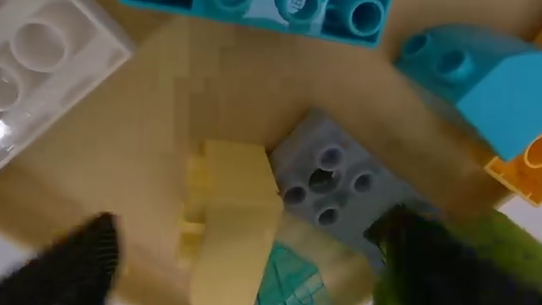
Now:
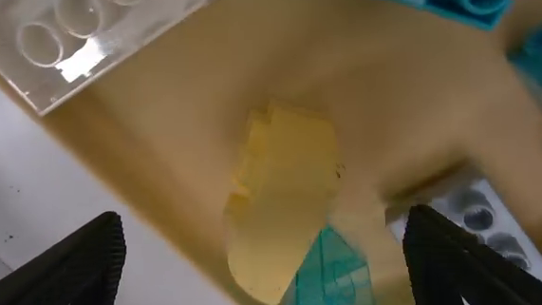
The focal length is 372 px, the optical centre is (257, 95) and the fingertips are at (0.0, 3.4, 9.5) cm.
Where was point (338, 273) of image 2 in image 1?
[294, 285]
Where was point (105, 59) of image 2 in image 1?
[29, 128]
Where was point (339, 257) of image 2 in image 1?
[292, 270]
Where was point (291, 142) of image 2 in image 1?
[229, 170]
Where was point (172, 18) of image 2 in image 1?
[96, 76]
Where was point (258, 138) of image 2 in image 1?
[196, 171]
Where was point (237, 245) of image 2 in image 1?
[198, 276]
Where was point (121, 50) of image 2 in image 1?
[46, 116]
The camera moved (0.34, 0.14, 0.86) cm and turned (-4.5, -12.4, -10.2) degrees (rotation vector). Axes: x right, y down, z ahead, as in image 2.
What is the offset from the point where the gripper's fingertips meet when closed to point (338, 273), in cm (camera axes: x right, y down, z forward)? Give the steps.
In image 1: (294, 285)
Lens distortion: small
With the camera's turn undone = (294, 285) rotated by (4.5, 12.4, 10.2) degrees = (343, 266)
Parallax in y = 266 − 273 = -7 px, too small to triangulate
Depth by eye ≈ 13.4 cm
Right of the camera = (x − centre x) × depth ÷ focal length = (338 − 257) × 13.4 ÷ 372 = 2.9 cm
Down from the camera = (y − centre y) × depth ÷ focal length = (273 − 95) × 13.4 ÷ 372 = 6.4 cm
From the fingertips = (right, down, depth) − fingertips = (2.9, 6.4, 13.4) − (0.0, 3.4, 9.5) = (2.9, 3.0, 3.9) cm
If I closed now, would that point be between the fingertips? no
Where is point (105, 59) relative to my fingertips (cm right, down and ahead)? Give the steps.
In image 1: (29, 128)
Lens distortion: small, but the shift is too small to rely on once the turn is undone
Depth by eye ≈ 10.7 cm
Right of the camera = (x − centre x) × depth ÷ focal length = (105 − 257) × 10.7 ÷ 372 = -4.4 cm
Down from the camera = (y − centre y) × depth ÷ focal length = (59 − 95) × 10.7 ÷ 372 = -1.0 cm
From the fingertips = (right, down, depth) − fingertips = (-4.4, -1.0, 10.7) − (0.0, 3.4, 9.5) = (-4.4, -4.4, 1.2) cm
If I closed now, would that point be between the fingertips? no
